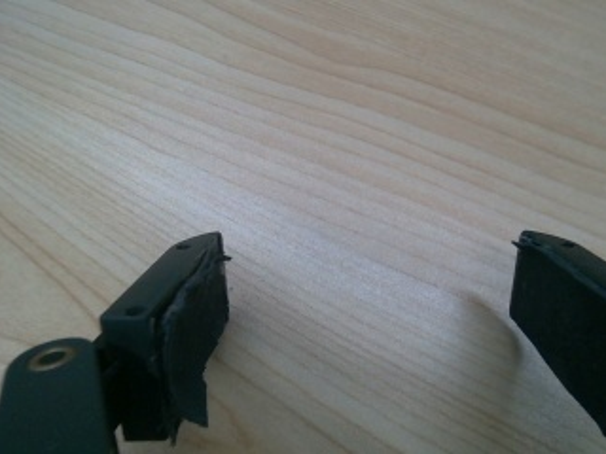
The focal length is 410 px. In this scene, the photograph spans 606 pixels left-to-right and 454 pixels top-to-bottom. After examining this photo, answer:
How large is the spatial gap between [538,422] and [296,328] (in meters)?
0.066

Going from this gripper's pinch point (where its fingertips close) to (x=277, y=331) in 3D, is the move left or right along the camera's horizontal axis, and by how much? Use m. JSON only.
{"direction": "left", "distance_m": 0.025}

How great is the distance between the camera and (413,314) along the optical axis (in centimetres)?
11.2

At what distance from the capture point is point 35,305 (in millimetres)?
115

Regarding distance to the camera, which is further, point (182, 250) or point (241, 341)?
point (241, 341)

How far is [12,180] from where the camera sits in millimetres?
135

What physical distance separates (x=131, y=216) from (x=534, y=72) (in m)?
0.158

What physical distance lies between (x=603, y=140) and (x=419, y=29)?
0.085m

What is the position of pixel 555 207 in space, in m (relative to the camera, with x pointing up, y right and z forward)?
(0.007, 0.082, 0.127)

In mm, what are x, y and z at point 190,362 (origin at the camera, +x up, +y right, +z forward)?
(-24, -19, 73)

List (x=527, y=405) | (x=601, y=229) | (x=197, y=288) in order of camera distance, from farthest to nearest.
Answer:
(x=601, y=229) → (x=527, y=405) → (x=197, y=288)

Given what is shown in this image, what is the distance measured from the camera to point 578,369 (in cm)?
7.0

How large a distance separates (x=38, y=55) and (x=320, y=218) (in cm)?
12.7

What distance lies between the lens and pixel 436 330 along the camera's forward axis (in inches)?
4.32

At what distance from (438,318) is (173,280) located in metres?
0.073

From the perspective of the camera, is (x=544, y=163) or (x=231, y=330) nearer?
(x=231, y=330)

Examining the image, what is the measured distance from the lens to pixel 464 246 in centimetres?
12.1

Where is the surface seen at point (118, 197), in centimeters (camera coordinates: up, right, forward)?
(0.9, -5.6, 13.2)

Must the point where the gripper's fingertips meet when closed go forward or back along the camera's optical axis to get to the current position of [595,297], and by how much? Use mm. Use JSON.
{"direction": "back", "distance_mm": 46}

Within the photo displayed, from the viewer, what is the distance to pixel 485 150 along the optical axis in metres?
0.139

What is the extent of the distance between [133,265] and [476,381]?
3.88 inches

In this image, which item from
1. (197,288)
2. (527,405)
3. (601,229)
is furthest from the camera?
(601,229)

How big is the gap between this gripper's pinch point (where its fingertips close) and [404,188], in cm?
3.2

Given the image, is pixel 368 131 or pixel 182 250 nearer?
pixel 182 250

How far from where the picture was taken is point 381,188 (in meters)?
0.132

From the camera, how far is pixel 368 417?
0.100 m

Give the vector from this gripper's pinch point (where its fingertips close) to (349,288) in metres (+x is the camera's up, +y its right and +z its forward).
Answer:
(-0.011, -0.005, 0.005)
